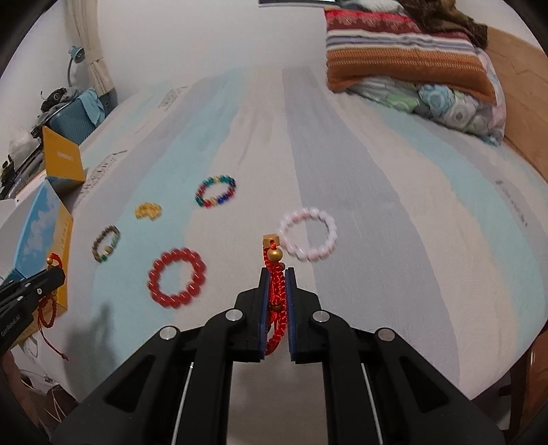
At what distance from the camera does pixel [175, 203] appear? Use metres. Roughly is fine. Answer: The depth is 0.30 m.
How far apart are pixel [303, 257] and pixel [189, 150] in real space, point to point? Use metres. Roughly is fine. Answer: They're about 0.35 m apart.
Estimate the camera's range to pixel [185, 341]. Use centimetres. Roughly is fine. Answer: Pixel [185, 341] sits about 6 cm away.
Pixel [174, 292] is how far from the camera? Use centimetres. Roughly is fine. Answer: The depth is 20 cm.
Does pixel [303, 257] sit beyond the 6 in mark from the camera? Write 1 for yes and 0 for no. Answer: 1
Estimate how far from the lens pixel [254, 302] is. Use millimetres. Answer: 85 mm or so.
